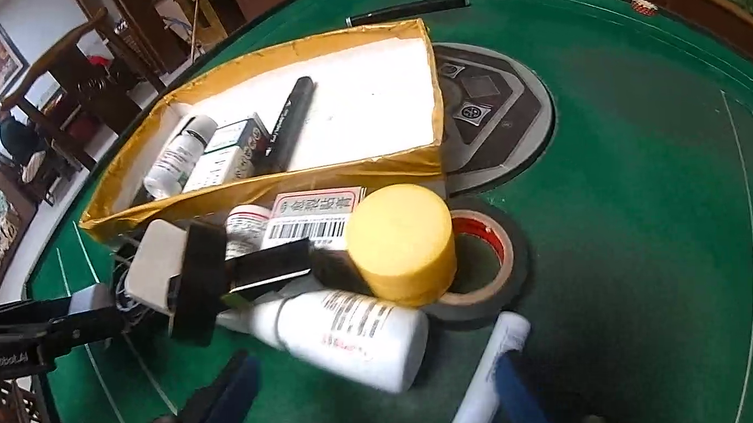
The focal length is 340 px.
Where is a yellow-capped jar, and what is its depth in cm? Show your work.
Location: (401, 243)
Edge pixels: (345, 250), (455, 243)
Apparent size = sqrt((455 - 345)**2 + (250 - 243)**2) = 110 px
Real size ~ 4.0 cm
Depth = focal length * real size / apparent size = 340 * 4.0 / 110 = 12.4 cm
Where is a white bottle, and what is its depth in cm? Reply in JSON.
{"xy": [357, 336], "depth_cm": 12.0}
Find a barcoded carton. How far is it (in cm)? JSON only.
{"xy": [313, 221], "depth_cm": 14.7}
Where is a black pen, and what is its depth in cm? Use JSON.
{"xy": [412, 10], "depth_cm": 30.6}
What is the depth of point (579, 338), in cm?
12.7
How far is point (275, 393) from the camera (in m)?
0.149
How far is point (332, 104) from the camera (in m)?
0.240
